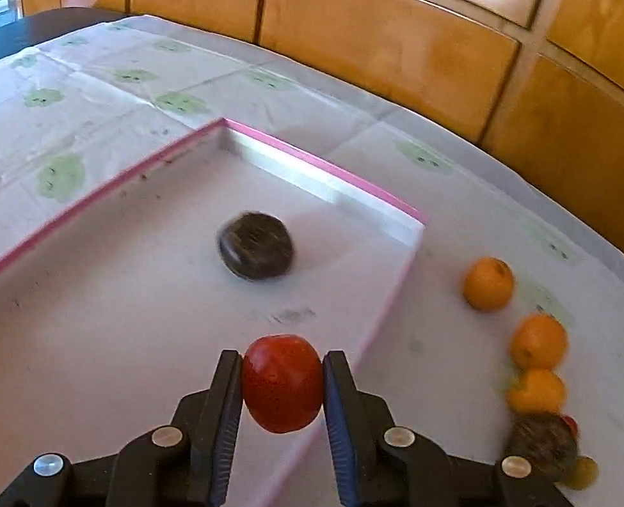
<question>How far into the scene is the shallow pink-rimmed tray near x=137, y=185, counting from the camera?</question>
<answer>26.0 centimeters</answer>
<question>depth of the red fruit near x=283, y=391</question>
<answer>10.2 centimeters</answer>
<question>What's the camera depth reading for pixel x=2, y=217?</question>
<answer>23.6 centimeters</answer>
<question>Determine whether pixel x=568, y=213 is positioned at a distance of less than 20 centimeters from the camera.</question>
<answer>No</answer>
